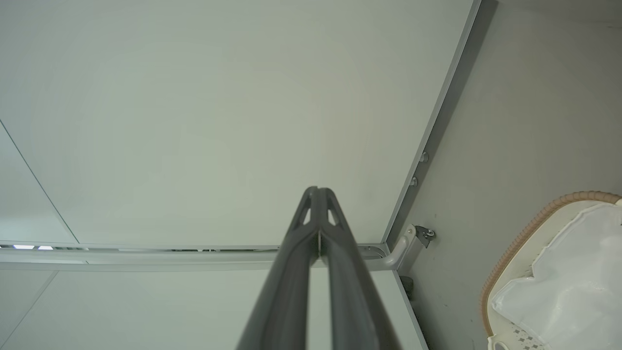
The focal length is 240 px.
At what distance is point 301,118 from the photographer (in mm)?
612

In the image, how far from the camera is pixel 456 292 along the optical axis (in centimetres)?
60.9

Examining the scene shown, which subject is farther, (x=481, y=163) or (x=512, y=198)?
(x=481, y=163)

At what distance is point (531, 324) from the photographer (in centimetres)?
34.0

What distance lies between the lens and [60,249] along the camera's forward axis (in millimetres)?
718

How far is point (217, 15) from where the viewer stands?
0.47 metres

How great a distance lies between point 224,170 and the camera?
674 mm

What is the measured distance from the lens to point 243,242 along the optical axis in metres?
0.84

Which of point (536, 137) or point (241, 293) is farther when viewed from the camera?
point (241, 293)

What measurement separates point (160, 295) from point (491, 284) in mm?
780

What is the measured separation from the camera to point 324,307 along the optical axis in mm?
676

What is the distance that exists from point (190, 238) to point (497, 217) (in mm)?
877

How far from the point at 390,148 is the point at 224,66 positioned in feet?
1.58

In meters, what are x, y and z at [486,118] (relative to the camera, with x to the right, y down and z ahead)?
(0.402, -0.126, 0.535)

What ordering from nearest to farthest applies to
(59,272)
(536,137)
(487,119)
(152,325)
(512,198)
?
(536,137) → (512,198) → (487,119) → (152,325) → (59,272)

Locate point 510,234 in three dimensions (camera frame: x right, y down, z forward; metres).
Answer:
(0.400, 0.122, 0.465)

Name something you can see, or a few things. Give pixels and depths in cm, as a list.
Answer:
- basket (548, 231): 29.2 cm

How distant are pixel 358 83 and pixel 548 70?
1.156ft
